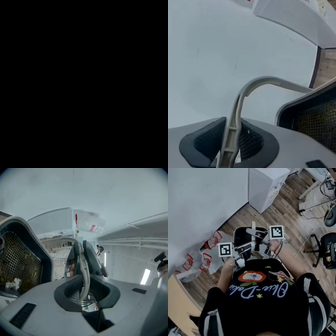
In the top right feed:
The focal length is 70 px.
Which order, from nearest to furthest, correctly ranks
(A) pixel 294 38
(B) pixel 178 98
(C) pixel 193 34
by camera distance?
(C) pixel 193 34 < (B) pixel 178 98 < (A) pixel 294 38

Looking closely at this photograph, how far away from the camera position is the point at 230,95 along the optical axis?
0.525 meters

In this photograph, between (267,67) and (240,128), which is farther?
(267,67)

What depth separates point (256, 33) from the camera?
0.465m

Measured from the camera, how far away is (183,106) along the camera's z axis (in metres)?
0.442

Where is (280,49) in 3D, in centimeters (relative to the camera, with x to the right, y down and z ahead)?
(22.5, -24.9, 54.5)

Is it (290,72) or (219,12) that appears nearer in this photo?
(219,12)

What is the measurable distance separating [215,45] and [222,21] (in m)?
0.175

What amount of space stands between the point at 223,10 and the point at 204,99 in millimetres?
671

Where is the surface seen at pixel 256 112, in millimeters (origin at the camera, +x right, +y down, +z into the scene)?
(42, 228, 607)

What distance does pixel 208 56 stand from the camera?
1.361 feet

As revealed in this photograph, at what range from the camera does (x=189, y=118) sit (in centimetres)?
48.3

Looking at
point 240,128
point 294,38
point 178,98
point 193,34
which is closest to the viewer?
point 240,128

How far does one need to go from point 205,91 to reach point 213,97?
71mm

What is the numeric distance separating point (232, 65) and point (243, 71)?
9.2cm

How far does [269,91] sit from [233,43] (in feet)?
1.401

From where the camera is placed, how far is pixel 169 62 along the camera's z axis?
1.069ft

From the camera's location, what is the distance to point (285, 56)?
0.569m

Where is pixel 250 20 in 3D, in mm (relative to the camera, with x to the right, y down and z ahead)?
(20, -430, 431)

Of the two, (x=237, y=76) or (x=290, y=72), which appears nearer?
(x=237, y=76)

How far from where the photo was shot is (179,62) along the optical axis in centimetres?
35.6

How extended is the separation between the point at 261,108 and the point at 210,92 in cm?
41.8

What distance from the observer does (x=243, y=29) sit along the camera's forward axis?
1.429 feet
